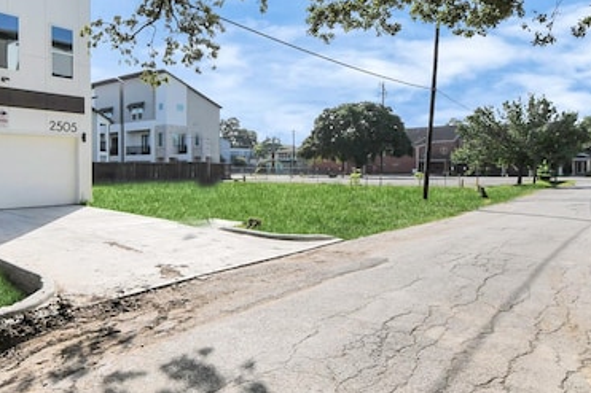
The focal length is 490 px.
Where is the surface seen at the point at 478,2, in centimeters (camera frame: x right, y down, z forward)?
(286, -312, 817)

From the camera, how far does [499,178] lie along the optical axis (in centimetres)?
5343

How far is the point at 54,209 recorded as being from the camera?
13.7 meters

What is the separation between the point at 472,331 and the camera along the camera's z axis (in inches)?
200

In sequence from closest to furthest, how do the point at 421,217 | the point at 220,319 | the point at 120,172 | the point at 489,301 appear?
the point at 220,319, the point at 489,301, the point at 421,217, the point at 120,172

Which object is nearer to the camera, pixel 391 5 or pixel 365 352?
pixel 365 352

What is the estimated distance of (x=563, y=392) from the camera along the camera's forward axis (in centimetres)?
394

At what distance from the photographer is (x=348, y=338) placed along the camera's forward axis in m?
4.65

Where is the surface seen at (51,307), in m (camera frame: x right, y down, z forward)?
(-2.78, 1.27, 5.23)

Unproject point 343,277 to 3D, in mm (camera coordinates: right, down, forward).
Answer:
(620, 1123, 7050)

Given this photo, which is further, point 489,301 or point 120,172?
point 120,172

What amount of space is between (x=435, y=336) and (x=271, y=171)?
6734 centimetres

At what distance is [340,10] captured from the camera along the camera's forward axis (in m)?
8.35

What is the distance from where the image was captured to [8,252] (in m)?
7.53

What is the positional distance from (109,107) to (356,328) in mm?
48438

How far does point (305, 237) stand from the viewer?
10.2m

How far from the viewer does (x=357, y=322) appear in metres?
5.11

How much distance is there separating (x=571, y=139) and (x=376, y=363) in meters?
39.1

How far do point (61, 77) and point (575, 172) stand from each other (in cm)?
8292

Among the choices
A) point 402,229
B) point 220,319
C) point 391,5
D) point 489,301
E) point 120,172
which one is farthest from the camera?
point 120,172

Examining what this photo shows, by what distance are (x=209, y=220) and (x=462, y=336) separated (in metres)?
8.36

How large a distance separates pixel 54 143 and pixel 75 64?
8.82ft

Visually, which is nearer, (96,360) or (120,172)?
(96,360)
